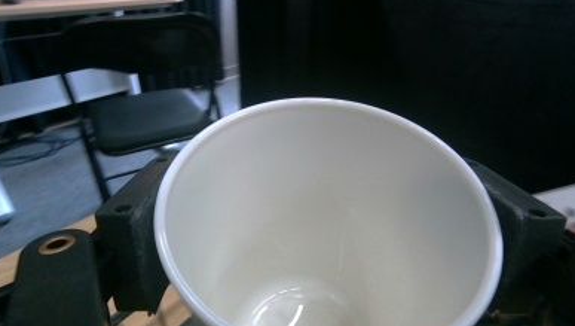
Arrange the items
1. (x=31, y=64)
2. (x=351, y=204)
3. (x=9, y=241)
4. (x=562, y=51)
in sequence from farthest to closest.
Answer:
(x=31, y=64) → (x=9, y=241) → (x=562, y=51) → (x=351, y=204)

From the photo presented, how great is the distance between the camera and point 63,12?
3.739 feet

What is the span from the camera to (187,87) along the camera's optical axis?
2.233 m

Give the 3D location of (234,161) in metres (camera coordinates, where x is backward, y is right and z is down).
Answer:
(-0.092, -0.015, 0.000)

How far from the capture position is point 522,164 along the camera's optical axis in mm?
944

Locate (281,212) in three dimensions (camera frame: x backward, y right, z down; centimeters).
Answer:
(-11.4, -0.2, 1.7)

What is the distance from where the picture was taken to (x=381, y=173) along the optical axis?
0.319ft

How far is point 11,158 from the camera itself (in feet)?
5.296

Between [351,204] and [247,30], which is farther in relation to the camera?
[247,30]

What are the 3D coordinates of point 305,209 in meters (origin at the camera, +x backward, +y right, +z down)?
(-0.116, 0.006, 0.016)

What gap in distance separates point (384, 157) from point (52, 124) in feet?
7.322

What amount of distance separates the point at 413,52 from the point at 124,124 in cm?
97.7

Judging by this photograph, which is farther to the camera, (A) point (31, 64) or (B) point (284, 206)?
(A) point (31, 64)

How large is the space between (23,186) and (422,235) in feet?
6.024

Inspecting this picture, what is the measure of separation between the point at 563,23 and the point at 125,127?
3.982 ft

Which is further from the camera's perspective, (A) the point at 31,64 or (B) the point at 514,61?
(A) the point at 31,64

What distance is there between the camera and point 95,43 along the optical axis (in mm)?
830

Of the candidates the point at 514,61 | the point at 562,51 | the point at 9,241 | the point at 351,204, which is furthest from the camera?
the point at 9,241

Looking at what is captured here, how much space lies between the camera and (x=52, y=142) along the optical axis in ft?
5.748

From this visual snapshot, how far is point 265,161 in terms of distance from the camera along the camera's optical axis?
99 mm

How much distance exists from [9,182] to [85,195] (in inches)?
15.87

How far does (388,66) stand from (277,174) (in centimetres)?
117.9

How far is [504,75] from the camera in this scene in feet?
2.988
